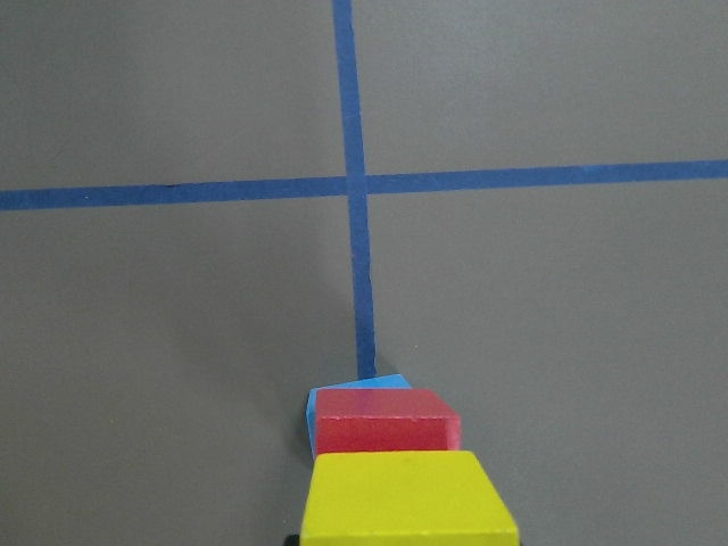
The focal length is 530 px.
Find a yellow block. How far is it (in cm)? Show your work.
Position in the image: (380, 497)
Endpoints: (308, 498), (499, 498)
Size in pixels = 499 - 308 = 191 px
Real size ≈ 4.9 cm
Depth = focal length × real size / size in pixels = 530 × 4.9 / 191 = 13.6 cm
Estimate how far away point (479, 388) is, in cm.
27.7
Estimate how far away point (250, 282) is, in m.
0.269
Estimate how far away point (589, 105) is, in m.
0.282
